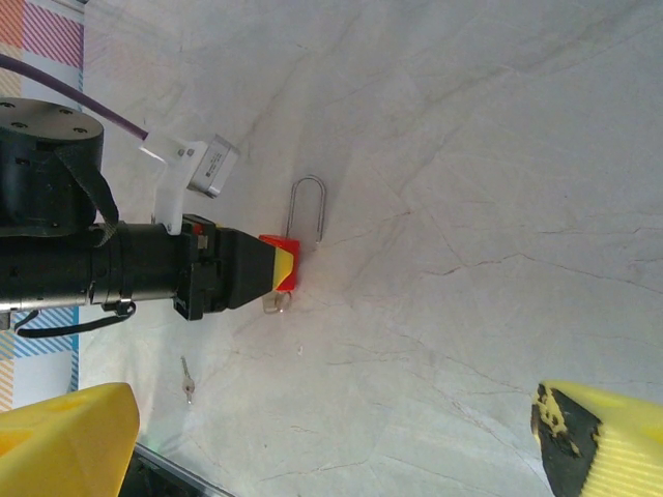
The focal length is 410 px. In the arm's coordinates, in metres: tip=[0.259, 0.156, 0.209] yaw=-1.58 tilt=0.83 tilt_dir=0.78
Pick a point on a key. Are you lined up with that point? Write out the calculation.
Key: at (188, 385)
Spot straight below the gripper: (529, 327)
Offset right in the image ≈ -0.373 m
Offset up in the image ≈ -0.088 m
Image right, in the arm's axes = (cos(yaw), sin(yaw)) = (cos(-1.58), sin(-1.58)) = (-0.009, -1.000)
Image up, in the arm's axes = (-sin(yaw), cos(yaw)) = (1.000, -0.009)
Move = offset right × image right + offset up × image up = -0.373 × (-0.009, -1.000) + (-0.088) × (1.000, -0.009) = (-0.085, 0.374) m
Goal = tip + move = (0.259, 0.156) + (-0.085, 0.374) = (0.174, 0.530) m
Length of the move = √((-0.085)² + 0.374²) = 0.384 m
Lined up (within 0.02 m)? 0.384 ≥ 0.02, so no
